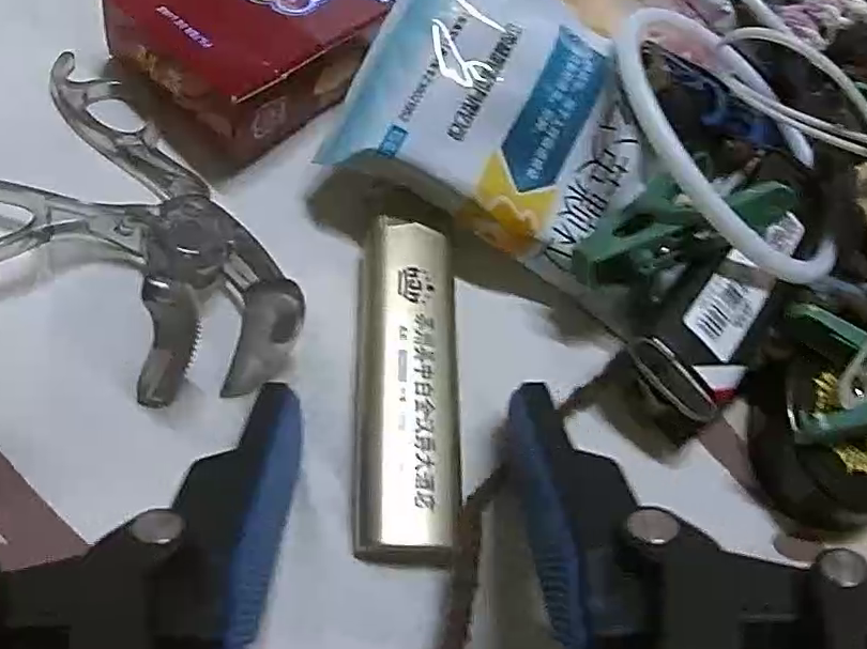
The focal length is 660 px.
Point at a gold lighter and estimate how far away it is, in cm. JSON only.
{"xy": [408, 391], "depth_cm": 11.9}
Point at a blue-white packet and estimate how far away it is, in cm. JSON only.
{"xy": [481, 92], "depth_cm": 13.9}
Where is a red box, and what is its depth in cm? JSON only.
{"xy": [261, 28], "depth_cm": 14.5}
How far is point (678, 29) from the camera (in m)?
0.157
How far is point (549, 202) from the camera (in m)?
0.140
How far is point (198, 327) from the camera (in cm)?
11.8
